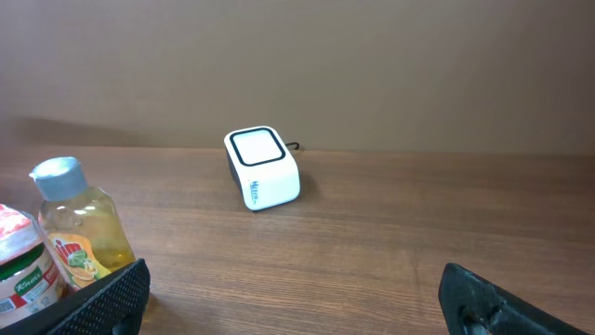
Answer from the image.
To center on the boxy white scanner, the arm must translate left.
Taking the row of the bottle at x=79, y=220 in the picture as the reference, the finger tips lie below it.
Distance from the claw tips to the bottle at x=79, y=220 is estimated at 23cm.
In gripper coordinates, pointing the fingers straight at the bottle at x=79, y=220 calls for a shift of 18cm left and 7cm down.
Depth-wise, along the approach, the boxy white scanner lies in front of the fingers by 33cm.
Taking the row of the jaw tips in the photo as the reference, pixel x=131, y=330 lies below it.
